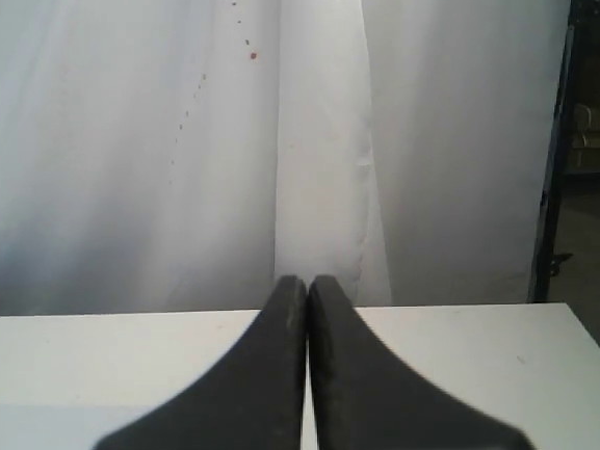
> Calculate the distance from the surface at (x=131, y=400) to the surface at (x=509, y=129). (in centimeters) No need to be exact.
63 centimeters
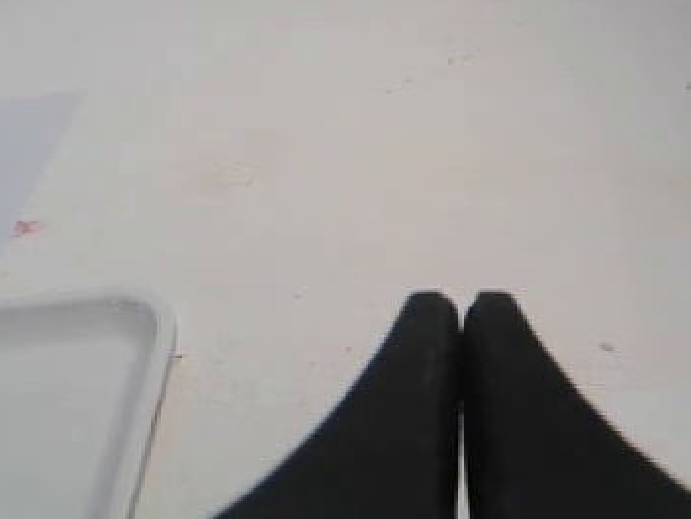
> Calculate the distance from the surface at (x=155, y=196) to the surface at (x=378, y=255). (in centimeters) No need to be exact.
12 centimeters
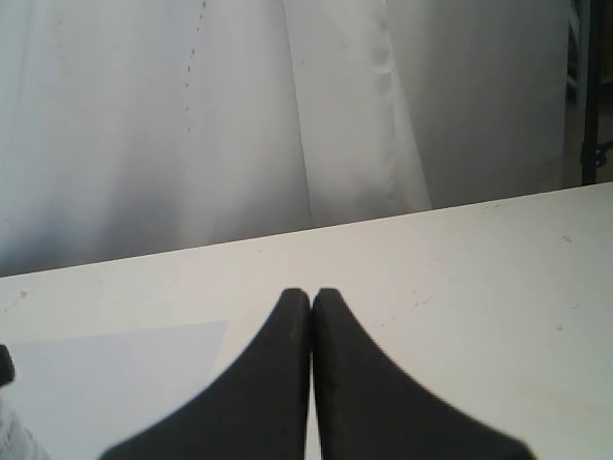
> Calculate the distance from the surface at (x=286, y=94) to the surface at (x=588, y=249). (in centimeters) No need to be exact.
42 centimeters
